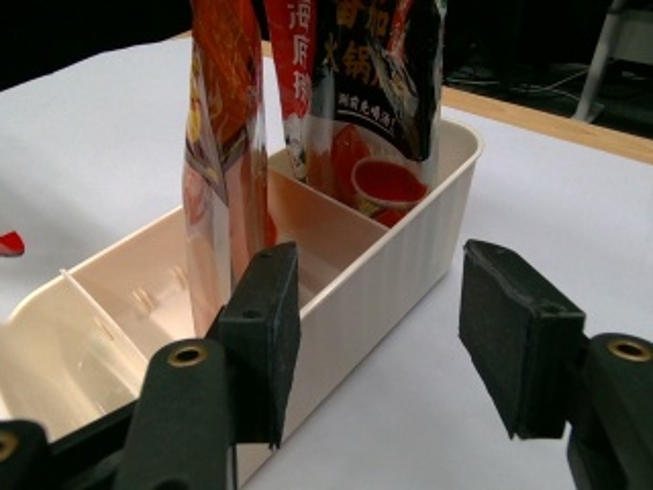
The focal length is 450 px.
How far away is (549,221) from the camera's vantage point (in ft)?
1.016

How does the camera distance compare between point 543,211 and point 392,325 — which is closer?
point 392,325

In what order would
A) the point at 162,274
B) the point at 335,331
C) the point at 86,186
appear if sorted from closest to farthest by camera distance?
the point at 335,331 → the point at 162,274 → the point at 86,186

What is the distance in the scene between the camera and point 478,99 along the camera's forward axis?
481 millimetres

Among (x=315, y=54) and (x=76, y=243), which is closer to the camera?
(x=315, y=54)

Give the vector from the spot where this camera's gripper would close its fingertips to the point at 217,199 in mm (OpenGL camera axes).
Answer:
(-40, 18, 2)

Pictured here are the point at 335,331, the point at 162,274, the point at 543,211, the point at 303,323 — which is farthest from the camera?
the point at 543,211

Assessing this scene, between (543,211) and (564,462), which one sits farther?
(543,211)

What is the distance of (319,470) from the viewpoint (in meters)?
0.205

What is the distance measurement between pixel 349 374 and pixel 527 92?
1875 millimetres

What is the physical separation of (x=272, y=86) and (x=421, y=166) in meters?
0.365

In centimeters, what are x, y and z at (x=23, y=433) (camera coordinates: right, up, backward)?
(-3.8, -2.4, -5.8)

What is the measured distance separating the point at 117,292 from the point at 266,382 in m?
0.218

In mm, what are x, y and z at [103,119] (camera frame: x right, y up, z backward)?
(-242, 137, -490)

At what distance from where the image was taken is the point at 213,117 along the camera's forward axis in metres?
0.098

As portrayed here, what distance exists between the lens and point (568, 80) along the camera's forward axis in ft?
5.930

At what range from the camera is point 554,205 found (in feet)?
1.056

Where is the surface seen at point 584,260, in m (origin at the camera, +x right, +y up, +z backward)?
(0.168, -0.010, -0.281)

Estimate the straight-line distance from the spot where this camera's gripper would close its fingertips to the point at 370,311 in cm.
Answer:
9.7

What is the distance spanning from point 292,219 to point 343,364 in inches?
4.36

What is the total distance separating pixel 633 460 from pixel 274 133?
416 mm

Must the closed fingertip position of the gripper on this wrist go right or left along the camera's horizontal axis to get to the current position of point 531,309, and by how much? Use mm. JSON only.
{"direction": "right", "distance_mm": 20}

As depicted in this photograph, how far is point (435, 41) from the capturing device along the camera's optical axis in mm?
164

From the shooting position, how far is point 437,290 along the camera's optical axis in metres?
0.274

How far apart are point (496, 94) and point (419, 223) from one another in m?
1.820

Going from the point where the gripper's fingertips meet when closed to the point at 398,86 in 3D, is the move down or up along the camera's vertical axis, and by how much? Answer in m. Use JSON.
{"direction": "up", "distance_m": 0.073}

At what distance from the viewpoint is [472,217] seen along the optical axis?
12.61 inches
